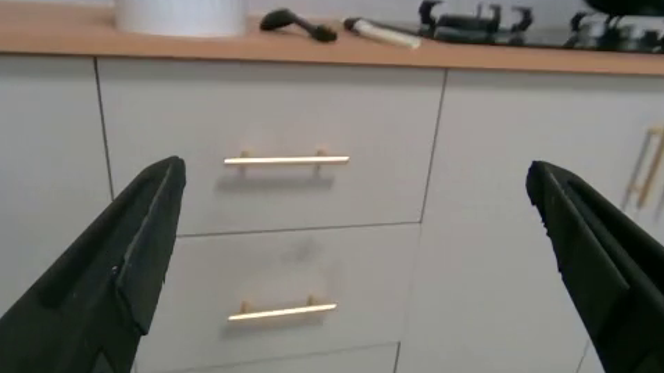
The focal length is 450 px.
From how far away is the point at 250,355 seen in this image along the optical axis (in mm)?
717

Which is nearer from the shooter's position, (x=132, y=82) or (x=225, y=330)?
(x=132, y=82)

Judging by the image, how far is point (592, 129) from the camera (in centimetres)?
69.5

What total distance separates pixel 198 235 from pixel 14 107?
25.0cm

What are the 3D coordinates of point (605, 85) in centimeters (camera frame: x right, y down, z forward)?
(39.7, -14.7, 66.3)

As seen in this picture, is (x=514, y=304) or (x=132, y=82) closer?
(x=132, y=82)

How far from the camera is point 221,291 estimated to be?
2.121 ft

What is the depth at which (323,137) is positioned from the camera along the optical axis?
1.905ft

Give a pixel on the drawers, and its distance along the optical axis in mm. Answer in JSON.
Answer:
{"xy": [287, 155], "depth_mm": 579}

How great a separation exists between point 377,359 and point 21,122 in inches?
25.12

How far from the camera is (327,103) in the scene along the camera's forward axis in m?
0.562

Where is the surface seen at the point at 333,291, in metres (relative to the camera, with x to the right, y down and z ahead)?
(0.002, 0.161, 0.700)

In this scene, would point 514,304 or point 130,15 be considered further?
point 514,304

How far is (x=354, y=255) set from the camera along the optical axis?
0.679 m

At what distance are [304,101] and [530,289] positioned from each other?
54.5 cm

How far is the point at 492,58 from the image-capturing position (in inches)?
23.70

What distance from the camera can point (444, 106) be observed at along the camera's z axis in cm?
61.4

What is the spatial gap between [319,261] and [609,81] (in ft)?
1.627

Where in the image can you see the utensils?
(300, 27)
